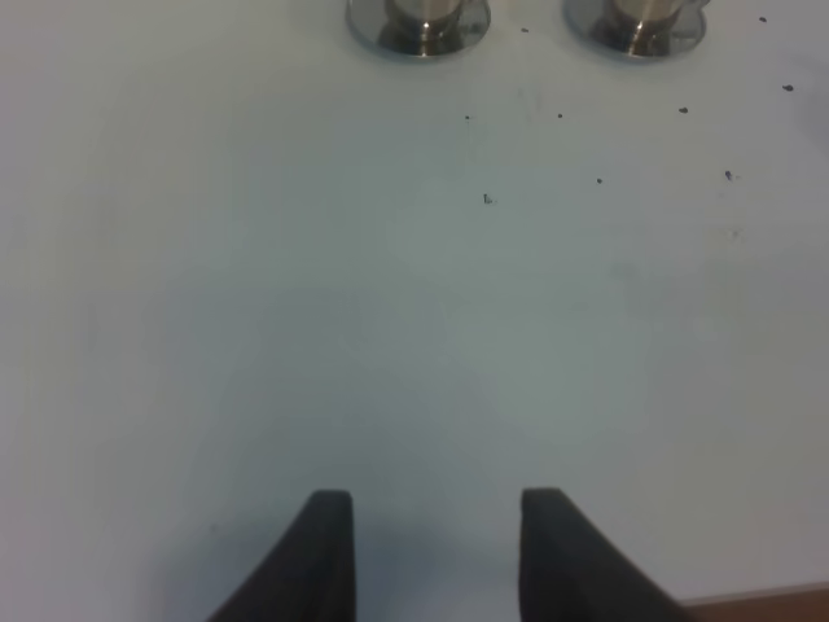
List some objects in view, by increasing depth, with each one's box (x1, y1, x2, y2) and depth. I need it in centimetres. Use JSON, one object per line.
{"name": "shiny metal stand", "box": [347, 0, 491, 58], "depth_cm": 52.1}
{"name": "shiny metal stand", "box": [565, 0, 709, 58], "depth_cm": 53.5}

